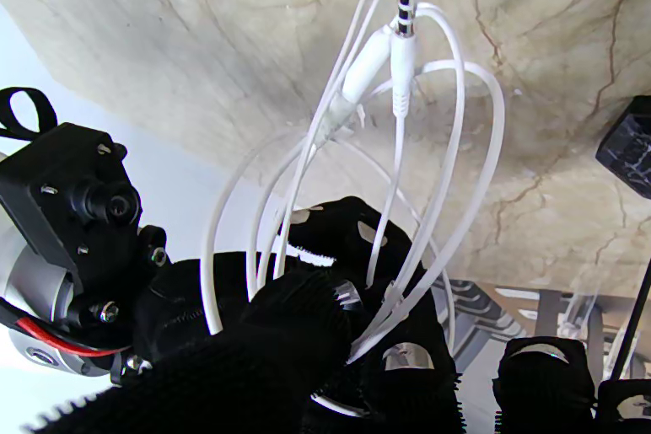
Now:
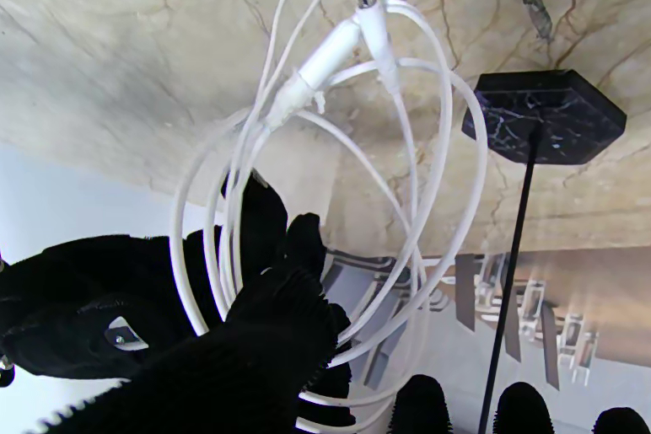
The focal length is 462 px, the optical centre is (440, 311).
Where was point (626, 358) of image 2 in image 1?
out of view
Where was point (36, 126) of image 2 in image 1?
[171, 113]
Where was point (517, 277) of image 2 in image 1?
[606, 323]
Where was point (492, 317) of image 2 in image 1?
hidden
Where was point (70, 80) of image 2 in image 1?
[210, 71]
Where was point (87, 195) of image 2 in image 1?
[201, 184]
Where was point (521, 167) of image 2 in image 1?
out of view
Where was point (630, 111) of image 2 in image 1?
out of view
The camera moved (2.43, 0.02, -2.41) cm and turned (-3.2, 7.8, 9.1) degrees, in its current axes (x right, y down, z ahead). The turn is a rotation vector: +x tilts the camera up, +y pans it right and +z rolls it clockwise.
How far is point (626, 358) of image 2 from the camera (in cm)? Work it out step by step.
In image 1: out of view, so can't triangulate
Depth by eye ≈ 53.5 cm
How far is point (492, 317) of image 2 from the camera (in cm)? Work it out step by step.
In image 1: hidden, so can't triangulate
Depth by eye ≈ 71.9 cm
